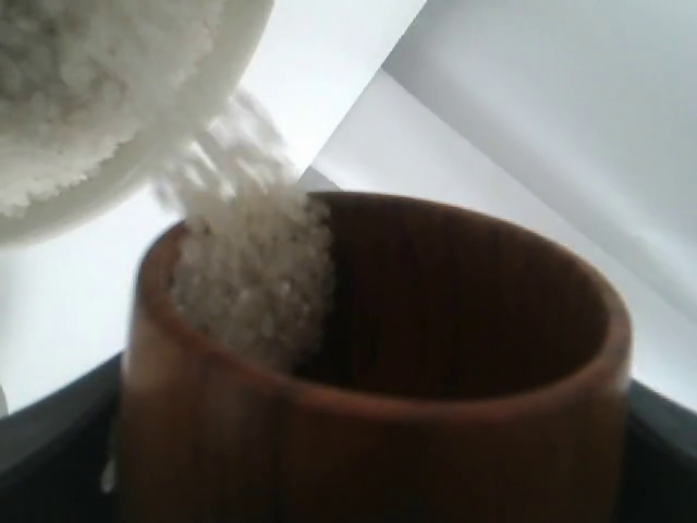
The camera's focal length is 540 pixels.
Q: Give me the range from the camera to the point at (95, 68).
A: Approx. 0.122 meters
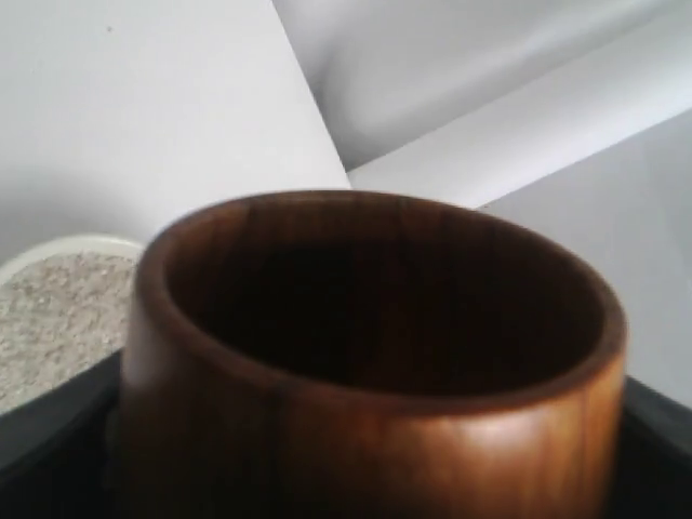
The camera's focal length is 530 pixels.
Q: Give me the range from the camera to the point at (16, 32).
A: Approx. 0.350 meters
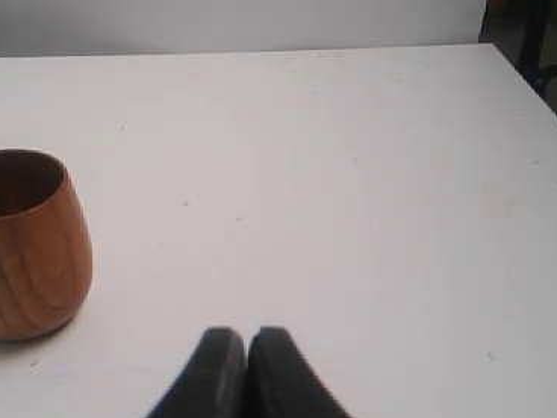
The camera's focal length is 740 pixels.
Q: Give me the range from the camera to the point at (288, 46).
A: Approx. 0.717 meters
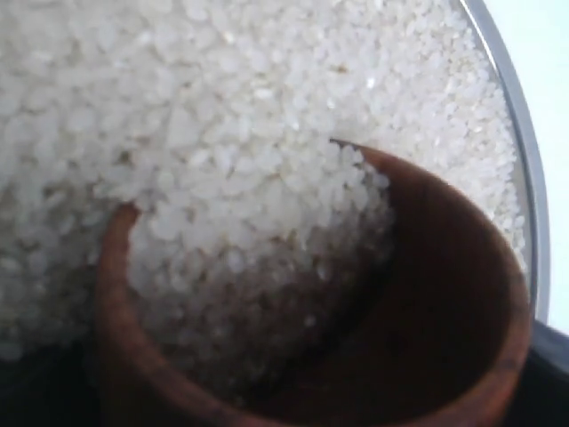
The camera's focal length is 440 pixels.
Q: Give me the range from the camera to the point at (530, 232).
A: Approx. 0.152 meters
